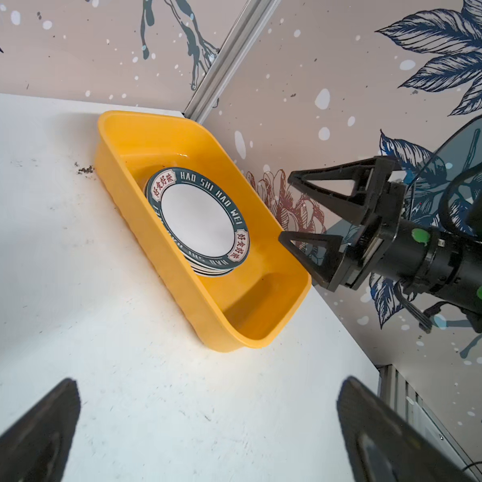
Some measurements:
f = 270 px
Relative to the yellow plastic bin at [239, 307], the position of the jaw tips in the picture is lower.
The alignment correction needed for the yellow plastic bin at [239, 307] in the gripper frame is 2.1 in right and 7.5 in down.
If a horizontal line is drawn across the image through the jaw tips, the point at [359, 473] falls below it.
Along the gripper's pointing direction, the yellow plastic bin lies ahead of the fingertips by 10.4 in.
